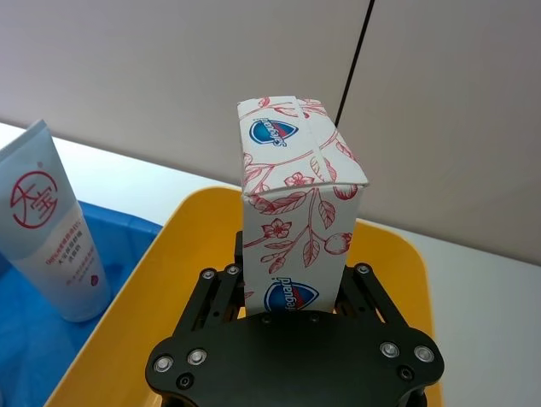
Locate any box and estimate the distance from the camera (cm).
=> (293, 205), 9.5 centimetres
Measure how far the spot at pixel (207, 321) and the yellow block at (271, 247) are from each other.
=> no yellow block visible
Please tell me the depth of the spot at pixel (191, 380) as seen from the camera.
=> 10.2 centimetres
